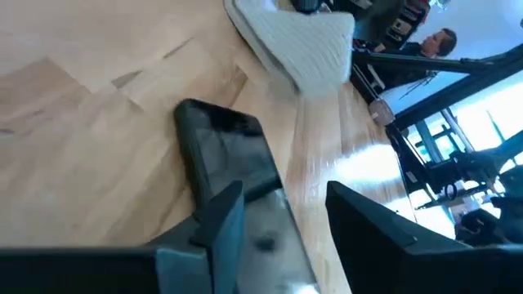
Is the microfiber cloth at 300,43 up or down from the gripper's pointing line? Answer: Up
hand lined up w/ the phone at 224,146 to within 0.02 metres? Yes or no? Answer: No
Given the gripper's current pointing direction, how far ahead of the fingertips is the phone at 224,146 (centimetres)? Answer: 5.3 centimetres
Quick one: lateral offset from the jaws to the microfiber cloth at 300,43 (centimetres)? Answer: 2.8 centimetres to the right
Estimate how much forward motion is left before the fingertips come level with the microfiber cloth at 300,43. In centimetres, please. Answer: 20.2 centimetres
